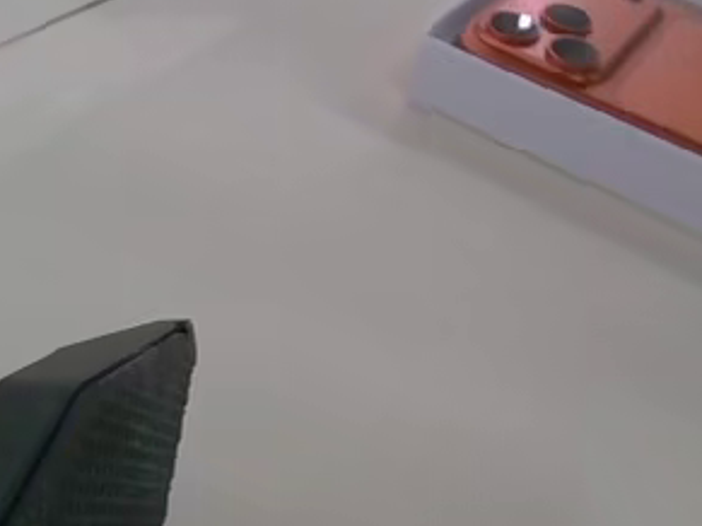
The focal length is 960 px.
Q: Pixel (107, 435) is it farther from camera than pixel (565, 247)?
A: No
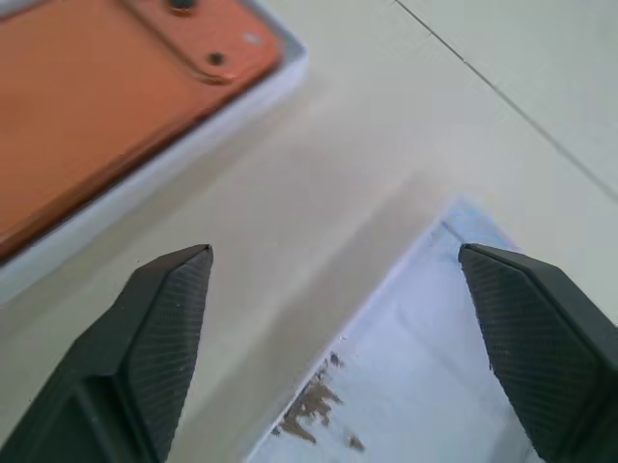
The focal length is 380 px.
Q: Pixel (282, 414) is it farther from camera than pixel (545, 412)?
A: Yes
